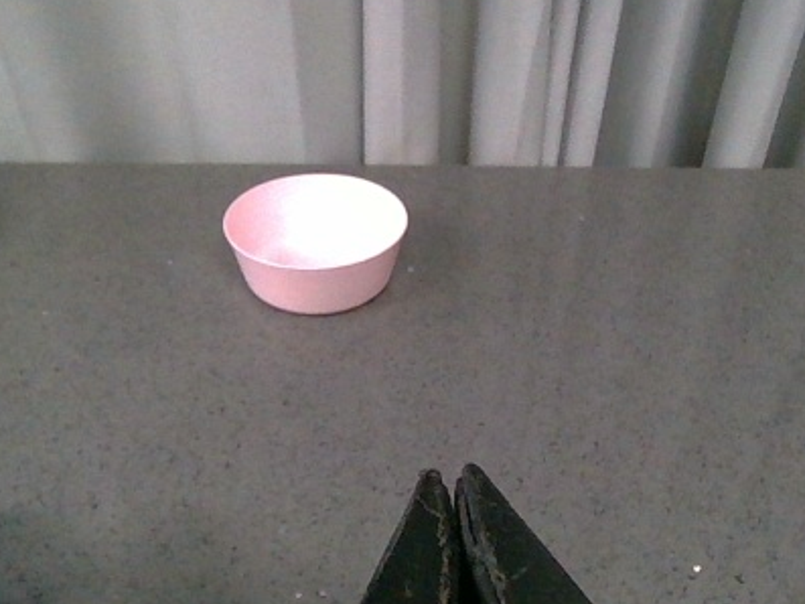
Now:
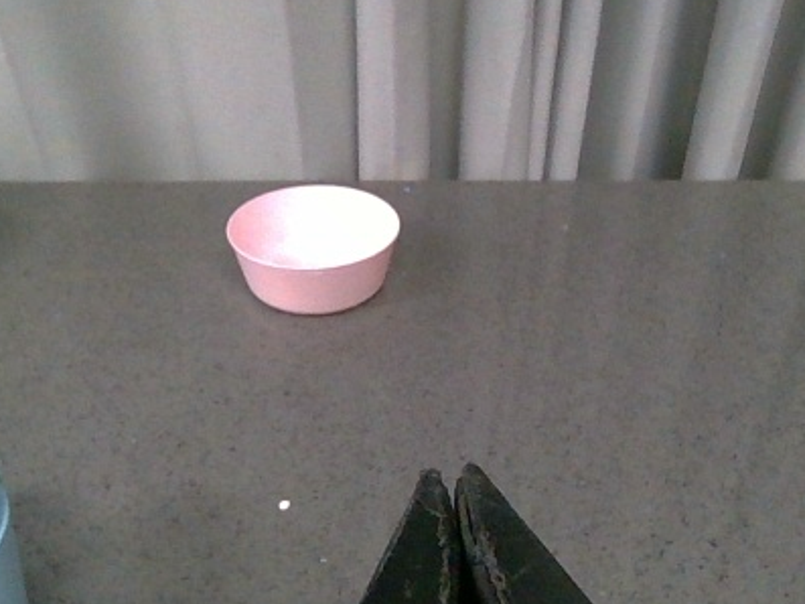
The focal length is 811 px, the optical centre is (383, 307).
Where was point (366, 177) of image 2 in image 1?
[371, 160]
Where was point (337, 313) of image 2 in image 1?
[340, 313]
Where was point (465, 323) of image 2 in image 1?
[475, 325]
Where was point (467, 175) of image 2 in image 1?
[478, 159]
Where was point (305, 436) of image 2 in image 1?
[305, 452]
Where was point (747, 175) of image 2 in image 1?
[773, 163]
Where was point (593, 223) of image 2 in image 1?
[610, 215]
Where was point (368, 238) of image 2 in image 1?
[373, 234]
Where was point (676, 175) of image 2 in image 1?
[698, 162]
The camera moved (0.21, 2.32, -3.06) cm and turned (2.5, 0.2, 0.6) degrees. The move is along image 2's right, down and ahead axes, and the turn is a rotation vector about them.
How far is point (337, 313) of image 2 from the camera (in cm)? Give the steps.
Same point in image 1: (340, 313)
Lens distortion: small
Without the rotation = (340, 313) rotated by (-2.5, -0.2, -0.6) degrees = (337, 349)
Shift in y = 349 − 313 = 36 px
Pixels from centre = 349 − 307 = 42 px
Depth = (focal length × move down − pixels from centre × move ahead) ÷ shift = (811 × 2.32 − 42 × (-3.06)) ÷ 36 = (1881.52 − (-128.52)) ÷ 36 = 2010.04 ÷ 36 = 55.8 cm
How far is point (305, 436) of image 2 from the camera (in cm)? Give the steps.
Same point in image 1: (305, 452)
Lens distortion: small
Without the rotation = (305, 452) rotated by (-2.5, -0.2, -0.6) degrees = (303, 490)
Shift in y = 490 − 436 = 54 px
Pixels from centre = 490 − 307 = 183 px
Depth = (focal length × move down − pixels from centre × move ahead) ÷ shift = (811 × 2.32 − 183 × (-3.06)) ÷ 54 = (1881.52 − (-559.98)) ÷ 54 = 2441.5 ÷ 54 = 45.2 cm
